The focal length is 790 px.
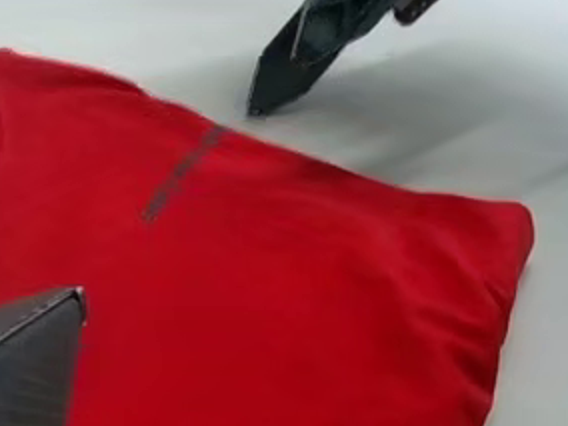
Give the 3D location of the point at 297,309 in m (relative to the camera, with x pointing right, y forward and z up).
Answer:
(0.004, 0.246, -0.030)

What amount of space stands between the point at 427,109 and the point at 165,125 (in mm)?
126

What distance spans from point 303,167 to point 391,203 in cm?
3.8

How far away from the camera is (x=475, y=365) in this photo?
0.767 feet

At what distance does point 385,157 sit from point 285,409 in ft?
0.491

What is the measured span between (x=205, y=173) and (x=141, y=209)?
34 mm

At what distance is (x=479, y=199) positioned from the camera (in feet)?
0.967

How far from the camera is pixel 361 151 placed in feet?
1.098

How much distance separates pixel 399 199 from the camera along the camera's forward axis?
29.8 centimetres

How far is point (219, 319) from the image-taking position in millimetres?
237

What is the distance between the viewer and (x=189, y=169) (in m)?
0.299

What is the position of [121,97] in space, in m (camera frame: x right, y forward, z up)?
(-0.067, 0.323, 0.047)

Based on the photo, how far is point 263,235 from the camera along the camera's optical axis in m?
0.275

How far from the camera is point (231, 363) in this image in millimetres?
223

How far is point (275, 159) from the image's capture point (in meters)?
0.311

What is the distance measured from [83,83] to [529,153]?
0.197m

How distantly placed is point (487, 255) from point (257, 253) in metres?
0.080

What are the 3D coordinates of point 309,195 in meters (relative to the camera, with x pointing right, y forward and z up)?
(0.009, 0.298, 0.007)
